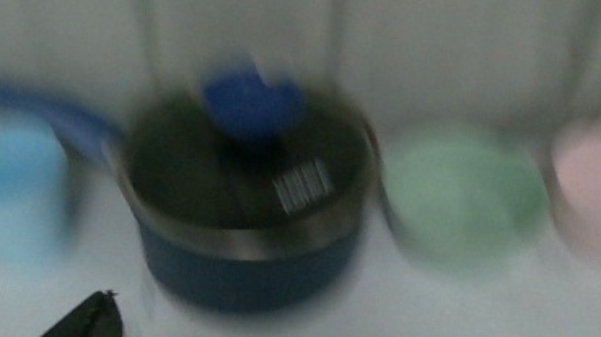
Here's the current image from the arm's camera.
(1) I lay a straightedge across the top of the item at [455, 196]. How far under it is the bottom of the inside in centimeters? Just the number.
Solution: 3.8
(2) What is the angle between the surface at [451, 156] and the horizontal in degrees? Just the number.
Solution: 64
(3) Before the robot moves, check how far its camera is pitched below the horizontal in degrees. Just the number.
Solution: 41
